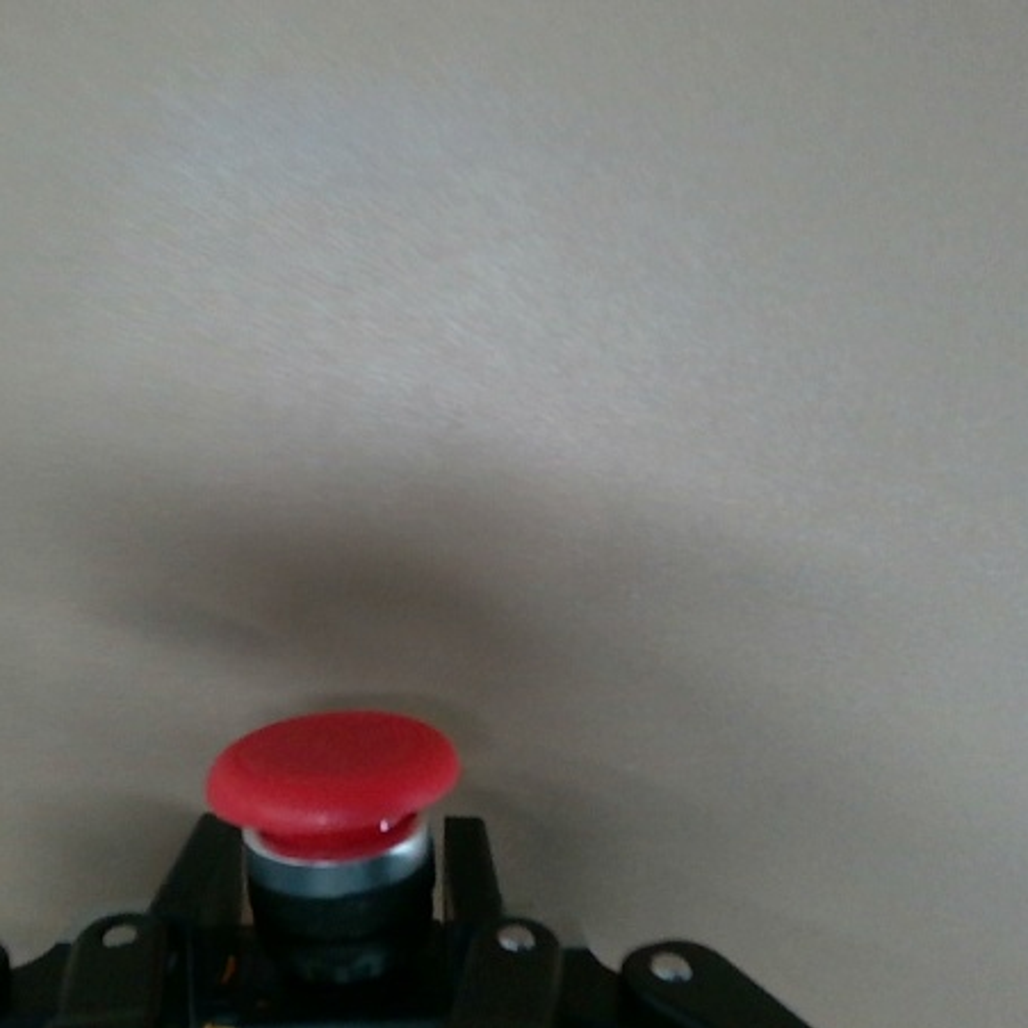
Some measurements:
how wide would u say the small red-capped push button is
3.7 cm
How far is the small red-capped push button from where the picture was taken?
13.2 cm
